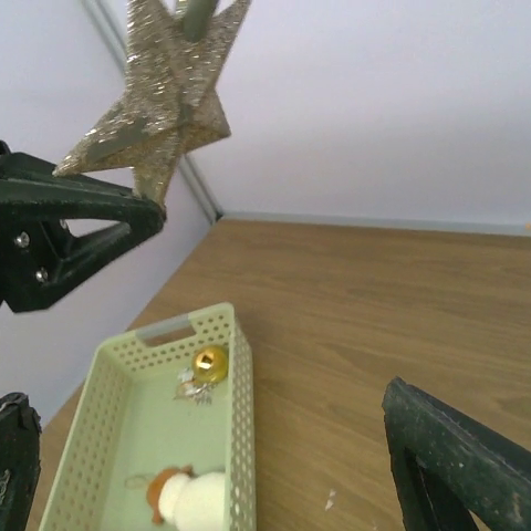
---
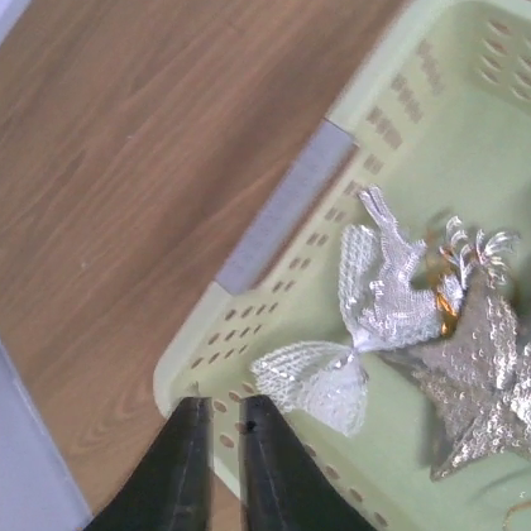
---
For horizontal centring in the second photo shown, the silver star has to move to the left.
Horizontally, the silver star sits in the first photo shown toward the left.
